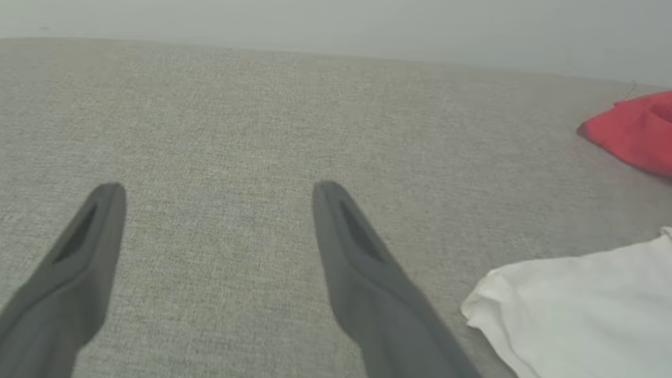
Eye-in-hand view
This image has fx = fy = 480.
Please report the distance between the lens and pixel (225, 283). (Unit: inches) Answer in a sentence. It's about 7.9 inches away.
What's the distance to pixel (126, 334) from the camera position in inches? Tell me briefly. Approximately 6.9 inches.
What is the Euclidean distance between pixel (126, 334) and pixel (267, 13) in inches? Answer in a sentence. It comes to 18.1 inches.
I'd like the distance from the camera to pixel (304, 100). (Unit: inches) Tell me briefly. Close to 13.1 inches.
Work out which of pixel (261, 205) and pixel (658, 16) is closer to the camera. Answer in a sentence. Pixel (261, 205) is nearer.
